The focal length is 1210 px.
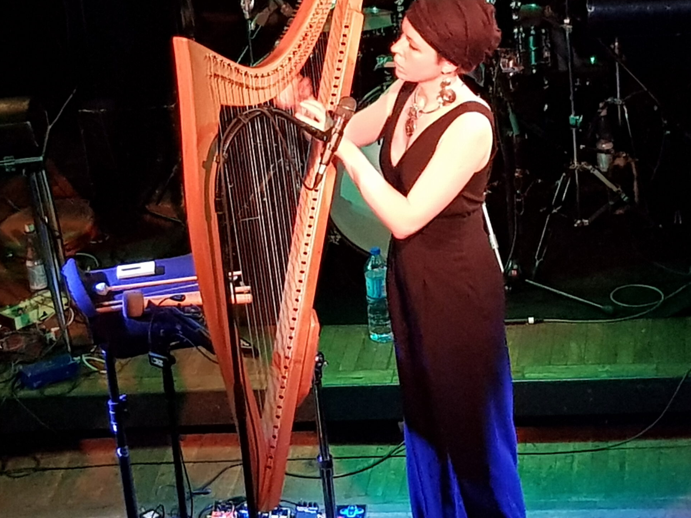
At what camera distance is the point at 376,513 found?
13.6 feet

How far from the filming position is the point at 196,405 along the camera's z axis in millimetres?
4773

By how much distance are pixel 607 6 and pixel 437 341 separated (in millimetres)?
2039

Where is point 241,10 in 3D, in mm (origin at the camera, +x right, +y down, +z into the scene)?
(-514, -1228, 5954)

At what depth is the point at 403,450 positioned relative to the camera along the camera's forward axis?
15.3 feet

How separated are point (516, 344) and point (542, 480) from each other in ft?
2.40

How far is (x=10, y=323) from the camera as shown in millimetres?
5344

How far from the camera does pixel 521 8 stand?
209 inches

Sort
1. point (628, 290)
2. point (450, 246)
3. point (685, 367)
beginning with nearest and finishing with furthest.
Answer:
point (450, 246), point (685, 367), point (628, 290)

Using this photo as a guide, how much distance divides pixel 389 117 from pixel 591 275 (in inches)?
100

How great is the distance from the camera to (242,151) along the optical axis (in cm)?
309

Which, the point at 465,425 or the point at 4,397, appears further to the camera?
the point at 4,397

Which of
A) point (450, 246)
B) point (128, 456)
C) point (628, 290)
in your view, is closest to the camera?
point (450, 246)

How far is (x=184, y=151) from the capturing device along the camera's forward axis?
2.12 meters

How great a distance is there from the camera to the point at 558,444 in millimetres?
4565

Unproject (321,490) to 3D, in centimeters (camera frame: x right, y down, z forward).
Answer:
(-9, 85, 442)

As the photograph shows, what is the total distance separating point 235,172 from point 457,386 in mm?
819

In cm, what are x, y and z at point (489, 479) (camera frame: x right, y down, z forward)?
(39, 60, 329)

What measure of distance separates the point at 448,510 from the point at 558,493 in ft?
2.81

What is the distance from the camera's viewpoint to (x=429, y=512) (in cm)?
349

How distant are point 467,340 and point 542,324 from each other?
6.43 feet

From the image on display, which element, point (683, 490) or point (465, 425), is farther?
point (683, 490)
